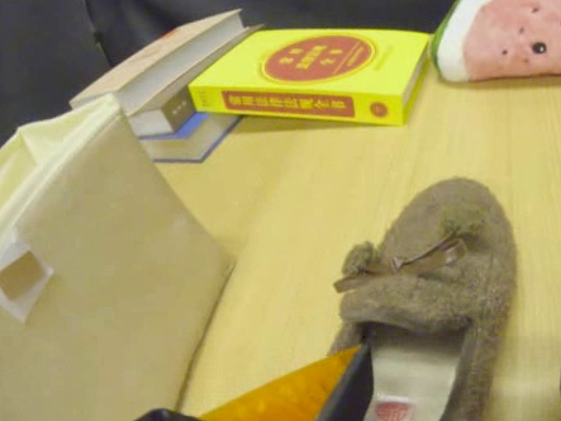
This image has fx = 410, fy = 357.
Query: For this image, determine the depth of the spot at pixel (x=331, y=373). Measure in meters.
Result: I'd estimate 0.133 meters.
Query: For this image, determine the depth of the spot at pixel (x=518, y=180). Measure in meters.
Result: I'd estimate 0.260 meters.
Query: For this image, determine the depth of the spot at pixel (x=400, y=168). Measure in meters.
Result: I'd estimate 0.324 meters.
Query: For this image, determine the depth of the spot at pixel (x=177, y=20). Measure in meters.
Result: I'd estimate 0.831 meters.
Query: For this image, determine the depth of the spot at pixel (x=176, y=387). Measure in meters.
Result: I'd estimate 0.252 meters.
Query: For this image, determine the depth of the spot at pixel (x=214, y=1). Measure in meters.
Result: I'd estimate 0.765 meters.
